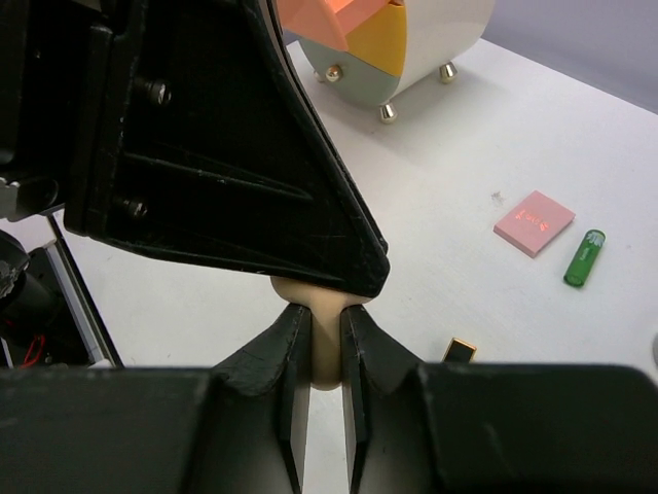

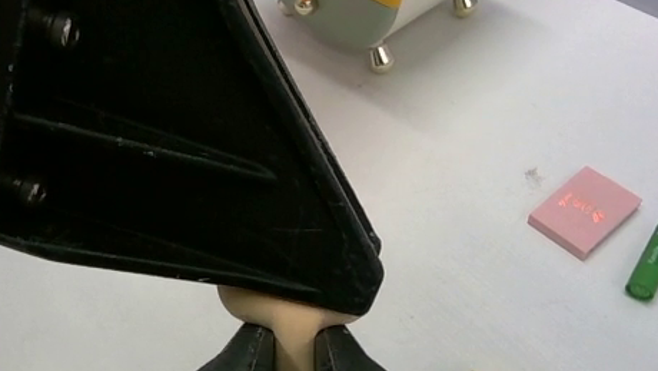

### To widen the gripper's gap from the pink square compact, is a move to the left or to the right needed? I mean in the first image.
left

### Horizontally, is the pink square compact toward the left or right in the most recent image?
right

